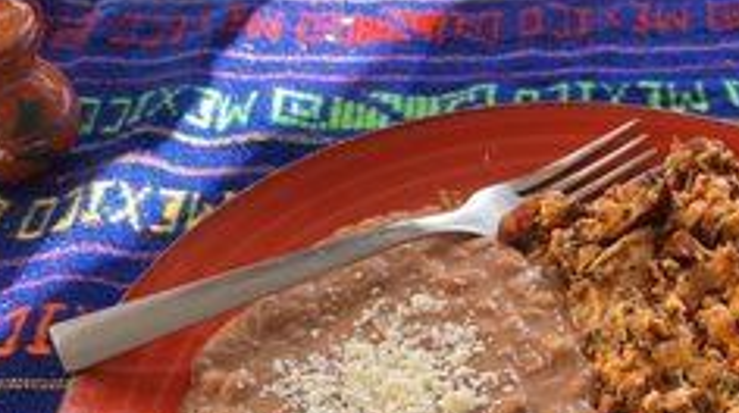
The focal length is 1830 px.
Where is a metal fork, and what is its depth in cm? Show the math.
Pixel: (342, 251)
Endpoints: (54, 351), (656, 151)
Span in pixels = √((656 − 54)² + (351 − 151)²) = 634 px
True span ≈ 17.6 cm
Depth = focal length × true span ÷ span in pixels = 1830 × 17.6 ÷ 634 = 50.8 cm
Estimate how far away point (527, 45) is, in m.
0.663
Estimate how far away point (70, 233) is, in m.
0.578
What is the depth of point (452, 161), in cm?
56.3
